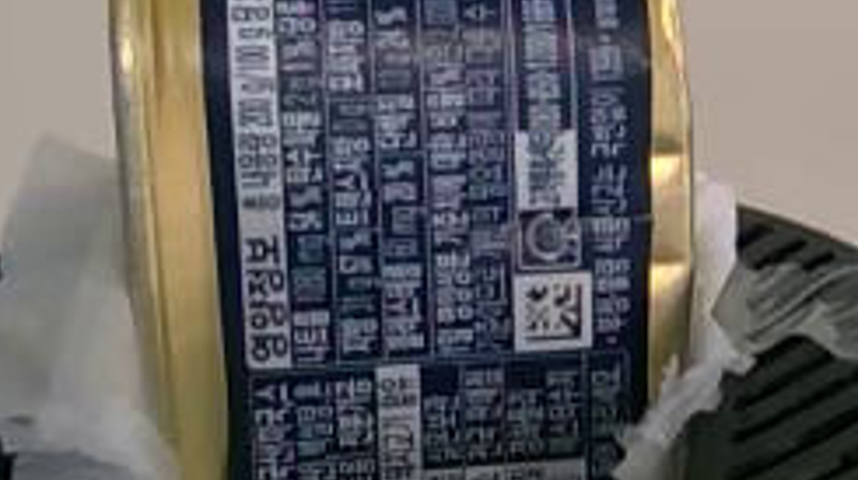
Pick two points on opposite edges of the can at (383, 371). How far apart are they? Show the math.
Actual size ~ 4.2 cm
Opposite edges: (152, 390), (682, 347)
Size in the image = sqrt((682 - 152)**2 + (390 - 347)**2) = 532 px
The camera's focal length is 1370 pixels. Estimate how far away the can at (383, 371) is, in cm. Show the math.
Distance = focal length * actual size / size in the image = 1370 * 4.2 / 532 = 10.8 cm
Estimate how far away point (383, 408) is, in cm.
10.8
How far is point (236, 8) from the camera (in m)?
0.102
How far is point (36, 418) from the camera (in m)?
0.097
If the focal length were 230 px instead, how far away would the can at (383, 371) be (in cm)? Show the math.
Distance = focal length * actual size / size in the image = 230 * 4.2 / 532 = 1.8 cm
